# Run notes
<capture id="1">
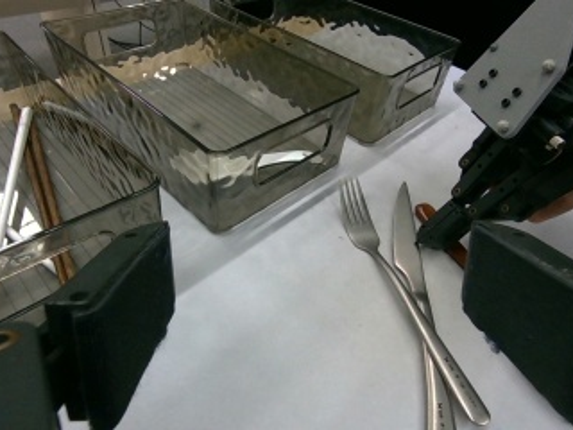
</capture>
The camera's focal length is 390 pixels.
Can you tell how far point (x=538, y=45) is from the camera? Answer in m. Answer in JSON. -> {"estimate_m": 0.199}
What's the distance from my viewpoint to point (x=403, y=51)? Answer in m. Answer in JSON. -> {"estimate_m": 0.475}
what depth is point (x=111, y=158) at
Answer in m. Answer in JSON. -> {"estimate_m": 0.264}
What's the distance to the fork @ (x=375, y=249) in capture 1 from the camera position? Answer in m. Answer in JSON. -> {"estimate_m": 0.297}
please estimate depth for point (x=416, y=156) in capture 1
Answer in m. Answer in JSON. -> {"estimate_m": 0.395}
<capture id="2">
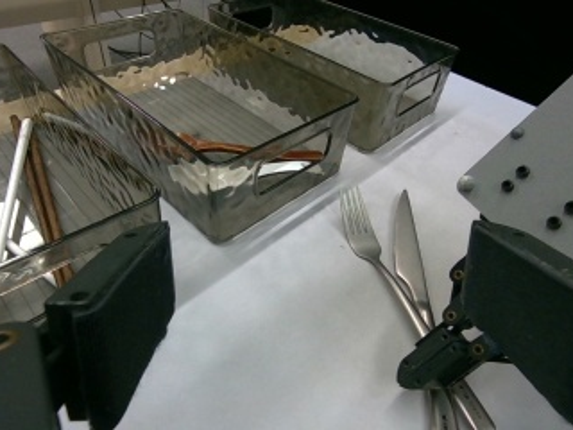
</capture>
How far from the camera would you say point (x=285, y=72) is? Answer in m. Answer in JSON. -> {"estimate_m": 0.364}
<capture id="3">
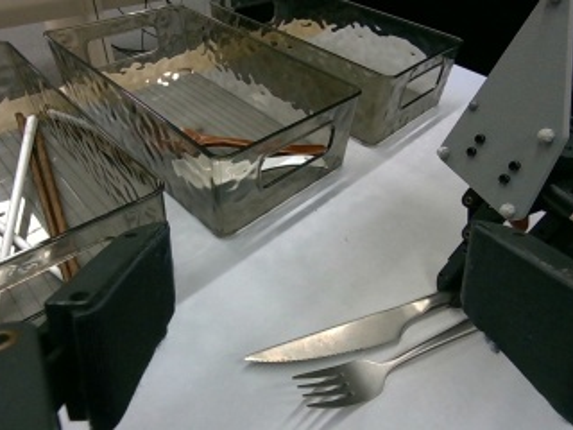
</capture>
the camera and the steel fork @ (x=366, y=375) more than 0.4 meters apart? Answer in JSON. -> {"estimate": false}
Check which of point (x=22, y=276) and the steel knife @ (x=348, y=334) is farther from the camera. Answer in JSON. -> {"estimate": "steel knife @ (x=348, y=334)"}
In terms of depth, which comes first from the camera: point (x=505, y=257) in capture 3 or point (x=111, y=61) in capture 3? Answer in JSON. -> {"estimate": "point (x=505, y=257) in capture 3"}
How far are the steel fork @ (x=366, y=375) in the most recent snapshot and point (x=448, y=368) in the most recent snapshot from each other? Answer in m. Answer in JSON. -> {"estimate_m": 0.053}
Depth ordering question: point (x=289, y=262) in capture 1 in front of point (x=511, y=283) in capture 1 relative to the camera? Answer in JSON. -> {"estimate": false}
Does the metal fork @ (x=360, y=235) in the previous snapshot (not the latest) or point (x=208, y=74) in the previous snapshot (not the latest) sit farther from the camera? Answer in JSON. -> {"estimate": "point (x=208, y=74) in the previous snapshot (not the latest)"}
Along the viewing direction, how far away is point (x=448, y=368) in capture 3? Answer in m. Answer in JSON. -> {"estimate_m": 0.237}
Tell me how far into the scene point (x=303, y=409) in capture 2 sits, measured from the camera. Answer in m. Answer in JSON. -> {"estimate_m": 0.216}
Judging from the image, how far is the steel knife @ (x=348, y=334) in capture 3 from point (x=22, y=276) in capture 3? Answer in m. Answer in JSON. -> {"estimate_m": 0.183}
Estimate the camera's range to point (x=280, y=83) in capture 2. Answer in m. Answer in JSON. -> {"estimate_m": 0.376}
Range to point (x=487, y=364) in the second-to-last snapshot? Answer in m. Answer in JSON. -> {"estimate_m": 0.244}
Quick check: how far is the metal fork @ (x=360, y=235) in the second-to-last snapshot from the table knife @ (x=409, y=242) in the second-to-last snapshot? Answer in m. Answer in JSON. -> {"estimate_m": 0.038}
